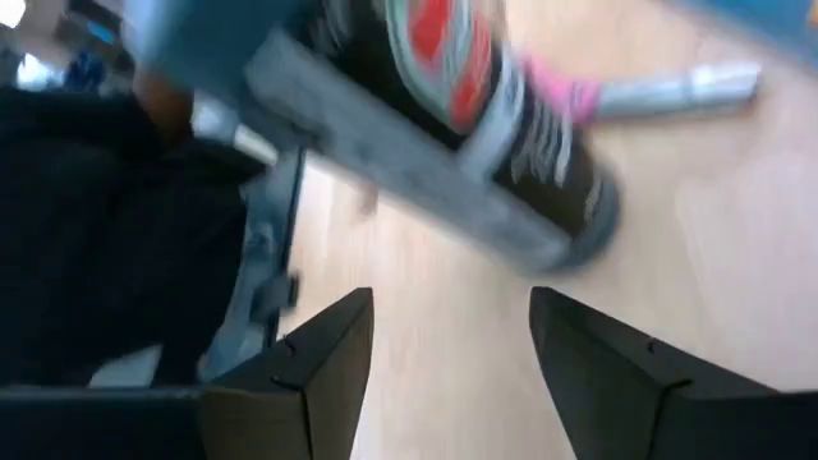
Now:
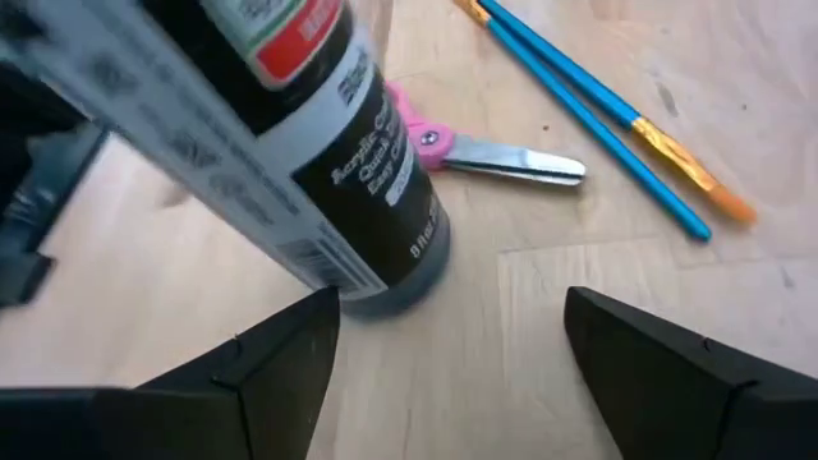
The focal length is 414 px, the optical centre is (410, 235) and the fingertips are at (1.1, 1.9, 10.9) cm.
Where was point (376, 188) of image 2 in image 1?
[545, 172]
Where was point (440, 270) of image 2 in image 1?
[613, 221]
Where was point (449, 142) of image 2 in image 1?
[594, 94]
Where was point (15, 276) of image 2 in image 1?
[278, 295]
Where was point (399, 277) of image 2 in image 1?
[576, 235]
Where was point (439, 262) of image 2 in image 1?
[610, 215]
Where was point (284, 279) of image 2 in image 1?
[472, 258]
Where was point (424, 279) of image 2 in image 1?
[600, 231]
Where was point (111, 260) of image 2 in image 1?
[335, 268]
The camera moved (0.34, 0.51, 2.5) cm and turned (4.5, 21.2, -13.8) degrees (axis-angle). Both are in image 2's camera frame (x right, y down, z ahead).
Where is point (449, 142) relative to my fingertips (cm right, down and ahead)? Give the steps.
In image 1: (594, 94)
Lens distortion: small
With the camera's turn undone = (594, 94) rotated by (-4.5, -21.2, 13.8) degrees = (450, 166)
Disparity in y = 166 - 142 = 24 px
Pixels from centre = 166 - 235 = -69 px
Depth = (focal length * move down - pixels from centre * move ahead) / disparity = (414 * 0.51 - (-69) * 2.5) / 24 = (211.14 - (-172.5)) / 24 = 383.64 / 24 = 16.0 cm
Right of the camera = (x - centre x) * depth / focal length = (449 - 410) * 16.0 / 414 = 1.5 cm
Down from the camera = (y - centre y) * depth / focal length = (142 - 235) * 16.0 / 414 = -3.6 cm
Offset = (right, down, depth) - fingertips = (1.5, -3.6, 16.0) - (1.1, 1.9, 10.9) = (0.4, -5.5, 5.1) cm
Would the fingertips close on that exact spot? no
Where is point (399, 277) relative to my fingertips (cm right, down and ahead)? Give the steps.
In image 1: (576, 235)
Lens distortion: small
With the camera's turn undone = (576, 235) rotated by (-4.5, -21.2, 13.8) degrees = (408, 286)
Disparity in x = 408 - 399 = 9 px, too small to triangulate
Depth by eye ~ 12.0 cm
Right of the camera = (x - centre x) * depth / focal length = (399 - 410) * 12.0 / 414 = -0.3 cm
Down from the camera = (y - centre y) * depth / focal length = (277 - 235) * 12.0 / 414 = 1.2 cm
Offset = (right, down, depth) - fingertips = (-0.3, 1.2, 12.0) - (1.1, 1.9, 10.9) = (-1.4, -0.7, 1.1) cm
Would the fingertips close on that exact spot? maybe
